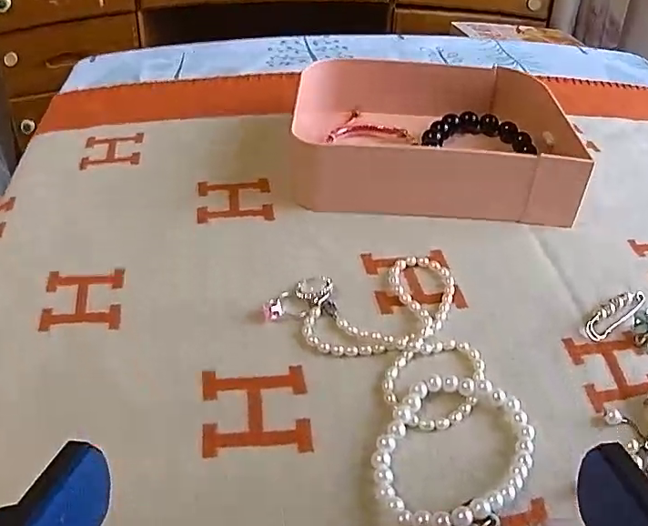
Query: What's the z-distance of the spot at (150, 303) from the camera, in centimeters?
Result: I'd say 27.5 cm.
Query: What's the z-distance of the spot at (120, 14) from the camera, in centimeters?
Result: I'd say 98.0 cm.
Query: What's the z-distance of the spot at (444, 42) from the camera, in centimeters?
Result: I'd say 56.4 cm.
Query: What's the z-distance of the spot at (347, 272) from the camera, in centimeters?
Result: I'd say 29.4 cm.
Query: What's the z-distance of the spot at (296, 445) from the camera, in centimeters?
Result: I'd say 21.9 cm.
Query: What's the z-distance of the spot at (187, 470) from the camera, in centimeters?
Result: I'd say 20.9 cm.
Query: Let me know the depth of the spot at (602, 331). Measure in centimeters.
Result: It's about 26.1 cm away.
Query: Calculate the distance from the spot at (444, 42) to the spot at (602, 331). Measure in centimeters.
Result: Somewhere around 40.9 cm.
